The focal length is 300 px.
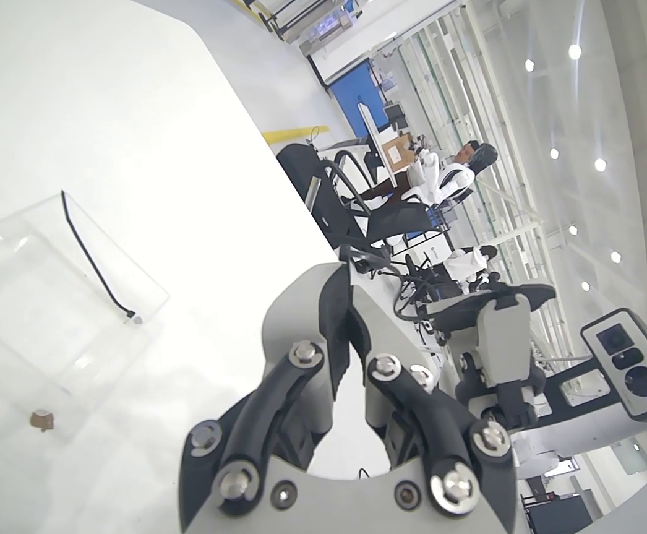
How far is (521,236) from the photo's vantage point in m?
5.39

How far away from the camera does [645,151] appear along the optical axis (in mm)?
3321

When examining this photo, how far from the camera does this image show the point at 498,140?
508.2cm

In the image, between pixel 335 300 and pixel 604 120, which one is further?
pixel 604 120

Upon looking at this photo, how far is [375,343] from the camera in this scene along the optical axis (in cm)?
9.7

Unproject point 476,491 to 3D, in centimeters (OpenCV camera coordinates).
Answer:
(2.9, 4.3, 5.1)

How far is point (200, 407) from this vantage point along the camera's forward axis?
0.25 m

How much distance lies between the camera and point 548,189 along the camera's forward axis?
5046 mm

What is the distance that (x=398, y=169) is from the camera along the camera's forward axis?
2465 millimetres

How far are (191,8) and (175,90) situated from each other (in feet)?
8.89

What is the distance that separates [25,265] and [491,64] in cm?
617.3

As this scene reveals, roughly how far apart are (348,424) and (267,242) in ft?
0.97

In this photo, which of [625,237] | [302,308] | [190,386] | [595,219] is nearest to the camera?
[302,308]

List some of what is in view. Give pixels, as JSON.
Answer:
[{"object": "clear tray", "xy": [7, 307]}, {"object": "spare black tie", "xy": [94, 263]}]

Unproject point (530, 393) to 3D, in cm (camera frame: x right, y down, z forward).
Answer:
(10.6, 6.5, 13.8)

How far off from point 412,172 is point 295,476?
2.69 meters

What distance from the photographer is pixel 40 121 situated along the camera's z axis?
241 millimetres

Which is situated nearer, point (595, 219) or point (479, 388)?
point (479, 388)
